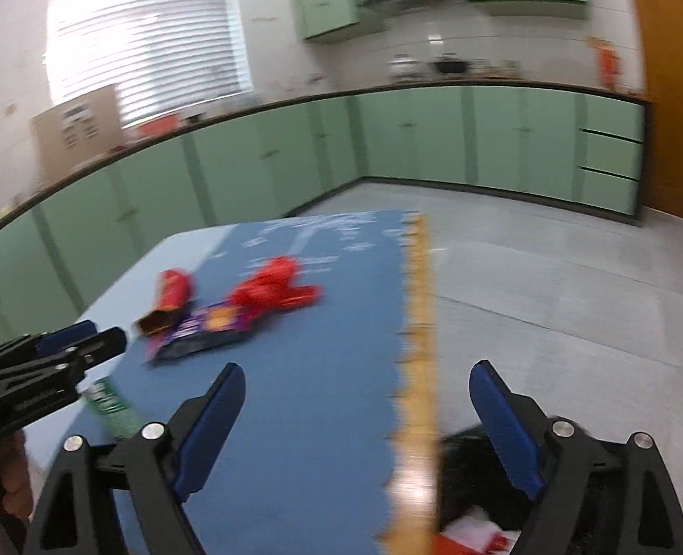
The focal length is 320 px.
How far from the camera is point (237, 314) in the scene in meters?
0.315

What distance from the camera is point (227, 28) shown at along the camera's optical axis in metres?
1.763

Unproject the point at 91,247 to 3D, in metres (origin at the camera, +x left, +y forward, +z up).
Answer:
(1.210, 1.174, 0.145)

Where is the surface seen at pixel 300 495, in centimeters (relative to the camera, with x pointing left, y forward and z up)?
(2.8, 16.6, -13.8)

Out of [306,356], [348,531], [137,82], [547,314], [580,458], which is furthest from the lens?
[137,82]

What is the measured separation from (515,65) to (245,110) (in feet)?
5.518

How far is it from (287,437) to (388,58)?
2.987 meters

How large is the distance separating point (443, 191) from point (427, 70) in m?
1.056

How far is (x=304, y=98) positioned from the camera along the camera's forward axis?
191.6 centimetres

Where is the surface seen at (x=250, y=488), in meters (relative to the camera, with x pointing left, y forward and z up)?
(0.063, 0.173, -0.141)

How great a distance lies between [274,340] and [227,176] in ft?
5.297

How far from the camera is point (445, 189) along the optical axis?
2132 millimetres

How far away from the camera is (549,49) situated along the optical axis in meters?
1.440

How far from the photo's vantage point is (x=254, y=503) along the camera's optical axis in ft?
0.535

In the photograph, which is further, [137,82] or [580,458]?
[137,82]

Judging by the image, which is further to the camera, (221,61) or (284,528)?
(221,61)

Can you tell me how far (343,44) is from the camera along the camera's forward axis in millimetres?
2504

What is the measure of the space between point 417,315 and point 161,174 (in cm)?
156.5

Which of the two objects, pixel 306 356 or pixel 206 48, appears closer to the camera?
pixel 306 356

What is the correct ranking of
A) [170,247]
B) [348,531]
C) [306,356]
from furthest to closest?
[170,247], [306,356], [348,531]

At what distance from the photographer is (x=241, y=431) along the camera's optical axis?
21.5 centimetres

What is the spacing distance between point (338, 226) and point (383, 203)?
1.631 meters

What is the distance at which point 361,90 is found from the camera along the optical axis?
214.6 cm
